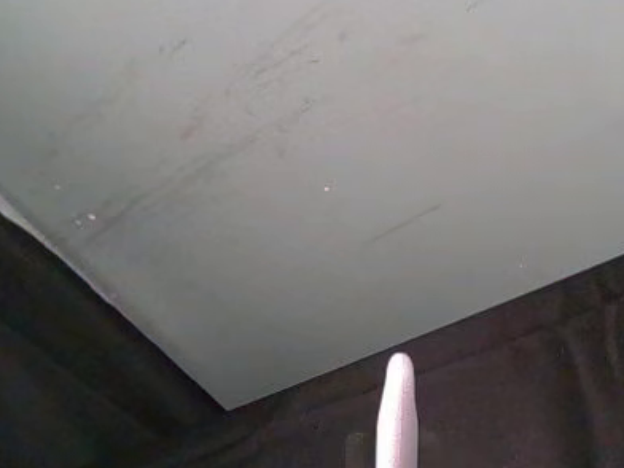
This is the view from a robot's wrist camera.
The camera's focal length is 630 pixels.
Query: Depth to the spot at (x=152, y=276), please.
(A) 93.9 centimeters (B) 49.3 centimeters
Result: A
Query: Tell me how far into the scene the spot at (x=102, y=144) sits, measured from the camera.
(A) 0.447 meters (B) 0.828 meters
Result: B
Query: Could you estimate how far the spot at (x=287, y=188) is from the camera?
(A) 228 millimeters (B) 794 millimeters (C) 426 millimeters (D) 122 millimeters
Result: B
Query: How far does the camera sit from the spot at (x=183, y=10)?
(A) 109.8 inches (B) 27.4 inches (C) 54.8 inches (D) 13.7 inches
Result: B
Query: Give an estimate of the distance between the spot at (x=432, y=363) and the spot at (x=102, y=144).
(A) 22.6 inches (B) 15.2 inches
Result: A
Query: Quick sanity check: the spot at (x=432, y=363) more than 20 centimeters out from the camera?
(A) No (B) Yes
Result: B
